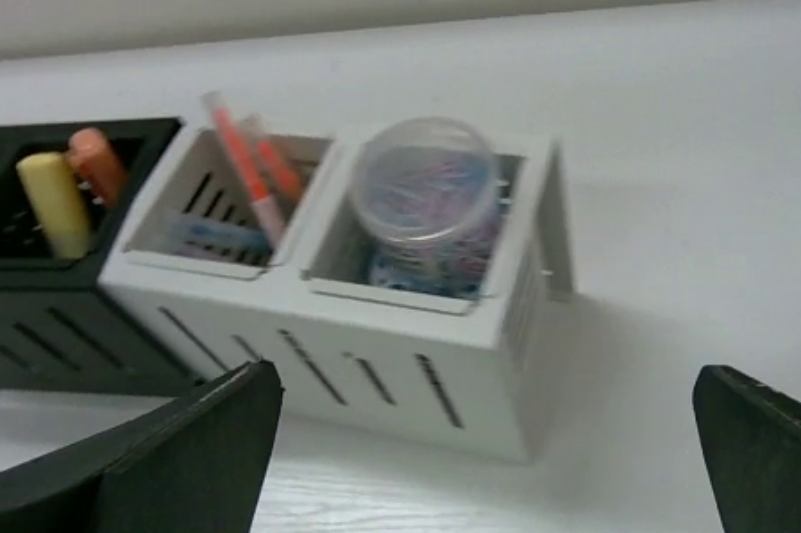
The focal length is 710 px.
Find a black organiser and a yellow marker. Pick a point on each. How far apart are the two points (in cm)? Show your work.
Black organiser: pixel (13, 315), depth ≈ 32.8 cm
Yellow marker: pixel (45, 172), depth ≈ 35.2 cm
Gap in the image plane ≈ 7.1 cm
Depth gap = 35.2 − 32.8 = 2.4 cm
Distance = √(gap in the image plane² + depth gap²) = √(7.1² + 2.4²) = 7.5 cm
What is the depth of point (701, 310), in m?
0.389
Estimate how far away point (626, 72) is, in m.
0.505
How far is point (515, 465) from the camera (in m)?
0.357
